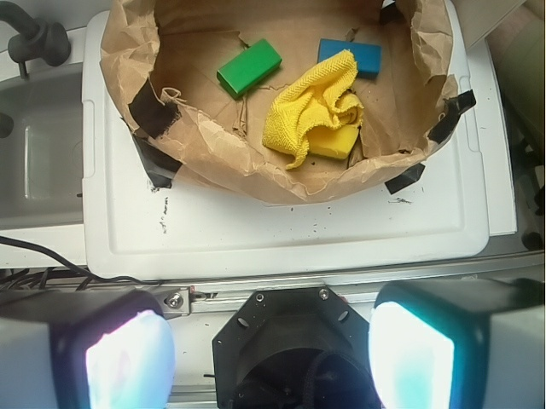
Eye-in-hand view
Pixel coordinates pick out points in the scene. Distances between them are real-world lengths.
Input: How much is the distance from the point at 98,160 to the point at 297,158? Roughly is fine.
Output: 21 cm
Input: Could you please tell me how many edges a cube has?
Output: A cube has twelve edges.
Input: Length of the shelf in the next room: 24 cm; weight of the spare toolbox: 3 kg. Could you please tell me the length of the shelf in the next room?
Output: 24 cm
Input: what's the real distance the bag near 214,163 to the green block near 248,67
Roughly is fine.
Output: 15 cm
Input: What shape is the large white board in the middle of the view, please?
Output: It looks like a rectangle with rounded corners.
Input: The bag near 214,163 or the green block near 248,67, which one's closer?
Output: the bag
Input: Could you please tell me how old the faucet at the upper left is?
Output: I'm sorry, but I can't tell its age from the photo.
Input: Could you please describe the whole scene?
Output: An open brown paper bag with black tape on its rim holds a green block, a blue block, and a yellow cloth lying over a yellow block. A gripper with glowing fingers is visible along the bottom of the view.
